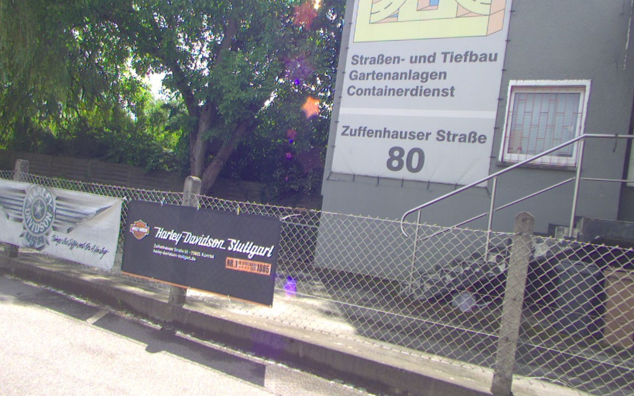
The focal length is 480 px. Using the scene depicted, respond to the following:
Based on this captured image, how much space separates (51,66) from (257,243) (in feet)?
48.6

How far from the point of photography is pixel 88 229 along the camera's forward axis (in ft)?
17.9

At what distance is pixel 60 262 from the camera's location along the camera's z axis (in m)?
6.83

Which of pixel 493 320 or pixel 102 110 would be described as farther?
pixel 102 110

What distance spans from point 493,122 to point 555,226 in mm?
1994

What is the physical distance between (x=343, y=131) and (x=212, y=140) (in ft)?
23.2

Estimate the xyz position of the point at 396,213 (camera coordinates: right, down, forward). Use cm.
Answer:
(151, 30, 928)

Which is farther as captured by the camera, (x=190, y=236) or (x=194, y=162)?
(x=194, y=162)

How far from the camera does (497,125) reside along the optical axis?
8.65 metres

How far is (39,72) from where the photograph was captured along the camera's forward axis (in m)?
16.1

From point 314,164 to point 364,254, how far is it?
9091mm

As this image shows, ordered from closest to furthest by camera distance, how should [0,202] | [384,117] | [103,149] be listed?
[0,202] → [384,117] → [103,149]

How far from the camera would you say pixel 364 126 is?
9.67 m

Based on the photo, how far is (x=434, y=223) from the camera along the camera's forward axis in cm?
898

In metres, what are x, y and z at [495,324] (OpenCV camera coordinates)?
(2.33, 1.61, 6.48)

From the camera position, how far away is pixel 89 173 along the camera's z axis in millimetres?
18282

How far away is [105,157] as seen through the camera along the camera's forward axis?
19.7 meters

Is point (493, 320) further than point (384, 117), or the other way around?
point (384, 117)

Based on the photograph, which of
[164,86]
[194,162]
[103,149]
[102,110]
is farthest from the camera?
[102,110]

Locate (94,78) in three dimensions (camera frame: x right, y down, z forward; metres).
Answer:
(-9.61, -4.97, 20.06)

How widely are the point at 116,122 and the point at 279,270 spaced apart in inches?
795

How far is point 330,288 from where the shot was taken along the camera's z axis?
25.1 feet

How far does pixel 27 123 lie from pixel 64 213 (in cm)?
1686
